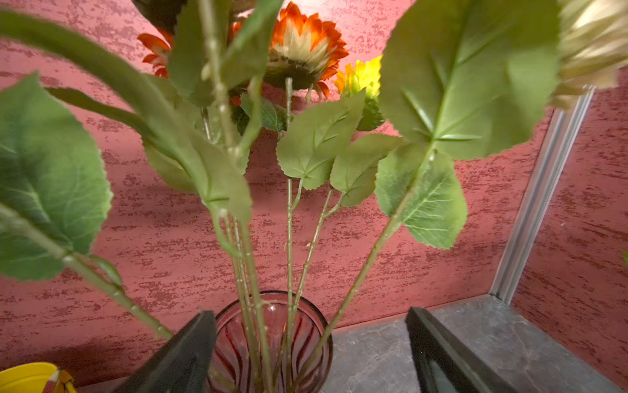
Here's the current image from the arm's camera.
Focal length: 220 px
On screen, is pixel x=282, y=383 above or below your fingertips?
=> Below.
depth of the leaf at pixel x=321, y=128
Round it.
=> 19 cm.
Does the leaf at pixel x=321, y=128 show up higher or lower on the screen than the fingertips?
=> Higher.
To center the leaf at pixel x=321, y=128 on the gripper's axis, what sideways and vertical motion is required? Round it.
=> Right by 1 cm / up by 5 cm.
